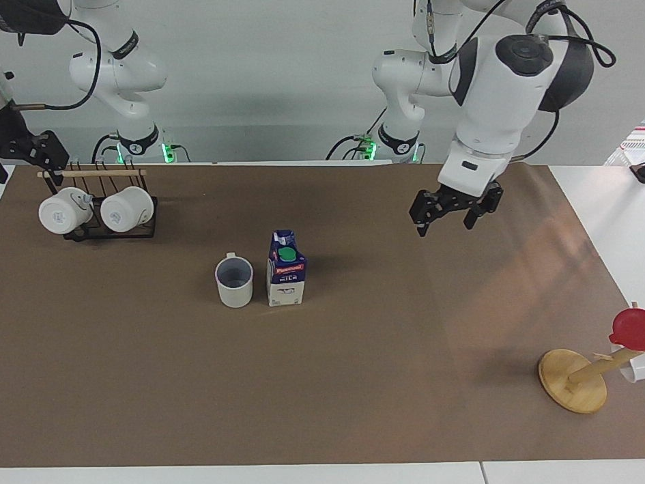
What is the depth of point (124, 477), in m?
0.769
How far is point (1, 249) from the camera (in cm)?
105.1
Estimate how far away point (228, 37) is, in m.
1.555
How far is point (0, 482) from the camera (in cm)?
76.1
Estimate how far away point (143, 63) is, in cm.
107.5
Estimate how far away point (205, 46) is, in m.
1.581
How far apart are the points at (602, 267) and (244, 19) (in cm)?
135.3
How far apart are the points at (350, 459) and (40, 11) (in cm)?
85.6
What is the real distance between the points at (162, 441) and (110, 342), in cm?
24.5
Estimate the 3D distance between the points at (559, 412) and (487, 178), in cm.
57.6
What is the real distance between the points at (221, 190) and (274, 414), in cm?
62.1
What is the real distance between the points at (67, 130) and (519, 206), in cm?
178.1
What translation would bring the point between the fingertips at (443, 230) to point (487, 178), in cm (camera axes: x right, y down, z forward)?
-1.7, -6.5, -19.3
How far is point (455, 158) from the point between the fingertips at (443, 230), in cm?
20.5
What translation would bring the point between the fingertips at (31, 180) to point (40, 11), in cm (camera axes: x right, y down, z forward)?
12.3, -17.3, -19.6
